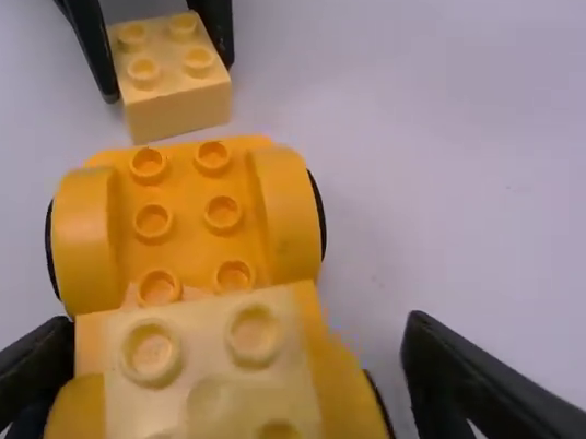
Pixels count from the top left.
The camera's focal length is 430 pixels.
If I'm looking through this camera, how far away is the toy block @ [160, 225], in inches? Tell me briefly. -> The toy block @ [160, 225] appears at a camera distance of 4.0 inches.
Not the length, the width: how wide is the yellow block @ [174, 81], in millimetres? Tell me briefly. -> The yellow block @ [174, 81] has a width of 32 millimetres.
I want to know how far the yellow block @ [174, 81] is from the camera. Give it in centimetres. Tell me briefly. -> The distance from the camera to the yellow block @ [174, 81] is 12.7 centimetres.
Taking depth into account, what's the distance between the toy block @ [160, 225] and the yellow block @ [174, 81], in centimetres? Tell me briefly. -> The distance from the toy block @ [160, 225] to the yellow block @ [174, 81] is 4.8 centimetres.
